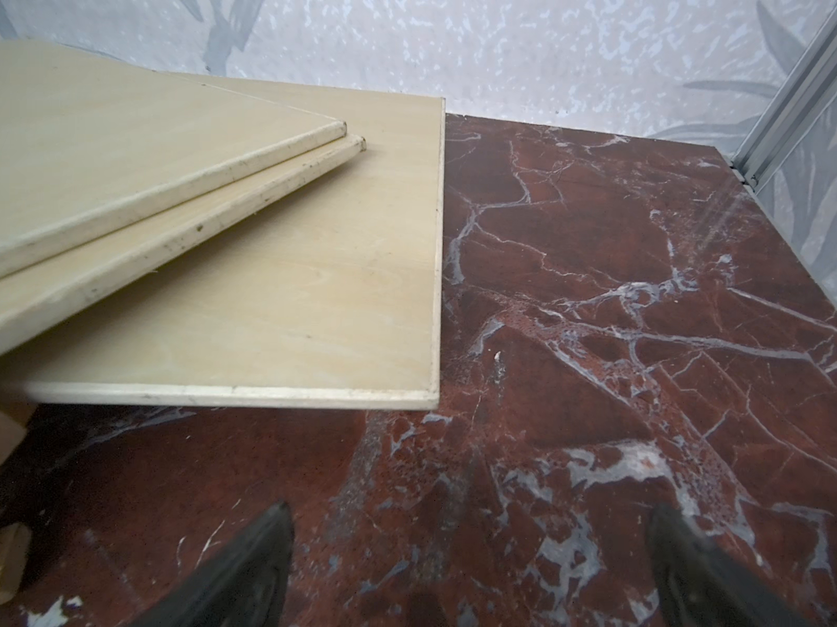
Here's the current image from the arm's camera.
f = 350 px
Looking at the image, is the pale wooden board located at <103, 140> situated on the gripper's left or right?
Left.
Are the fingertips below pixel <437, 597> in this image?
No.
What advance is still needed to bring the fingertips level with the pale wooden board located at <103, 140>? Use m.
Roughly 0.110 m.
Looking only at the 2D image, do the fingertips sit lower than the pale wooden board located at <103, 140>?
Yes.
